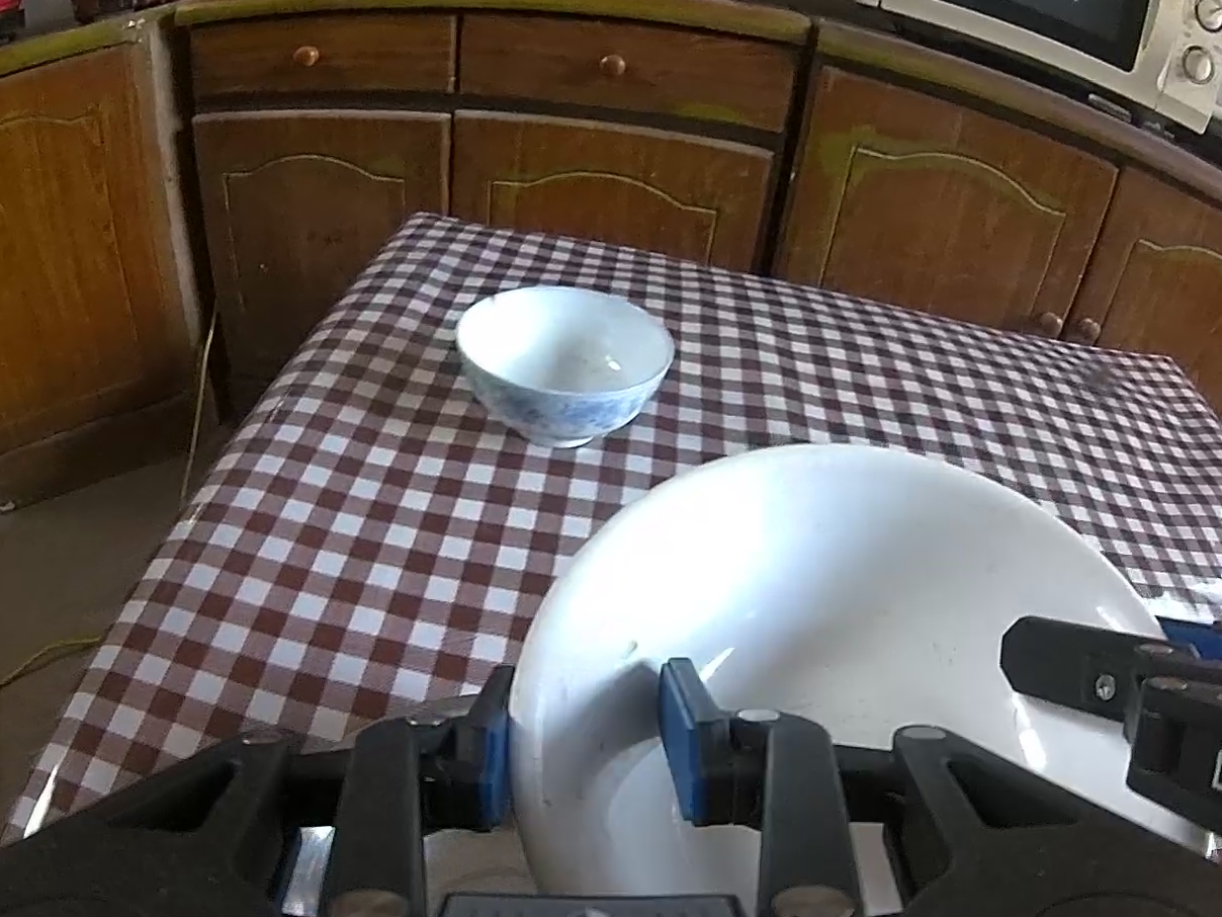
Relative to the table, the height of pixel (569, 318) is 1.8 in.
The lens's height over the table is 11.1 in.
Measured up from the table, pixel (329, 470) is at 0.0 in.
